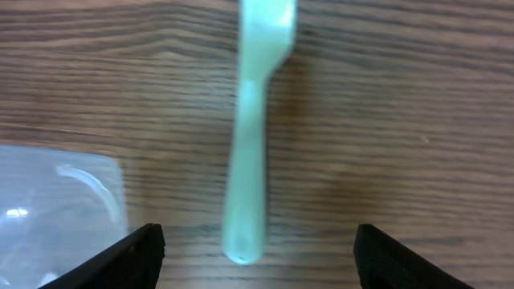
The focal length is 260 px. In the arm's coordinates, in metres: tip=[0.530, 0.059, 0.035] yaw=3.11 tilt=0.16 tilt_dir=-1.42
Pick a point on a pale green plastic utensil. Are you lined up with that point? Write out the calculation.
Pale green plastic utensil: pixel (267, 15)
Where the gripper would land: (256, 193)
Error right in the picture ≈ 0.003 m
Error up in the picture ≈ 0.081 m
Picture right, in the arm's axes = (cos(yaw), sin(yaw)) = (cos(3.11), sin(3.11)) = (-1.000, 0.032)
Picture up, in the arm's axes = (-sin(yaw), cos(yaw)) = (-0.032, -1.000)
Move = error right × picture right + error up × picture up = 0.003 × (-1.000, 0.032) + 0.081 × (-0.032, -1.000) = (-0.006, -0.081) m
Goal = tip + move = (0.530, 0.059) + (-0.006, -0.081) = (0.524, -0.022) m
Distance to move = √((-0.006)² + (-0.081)²) = 0.081 m
Lined up (within 0.02 m)? 0.081 ≥ 0.02, so no
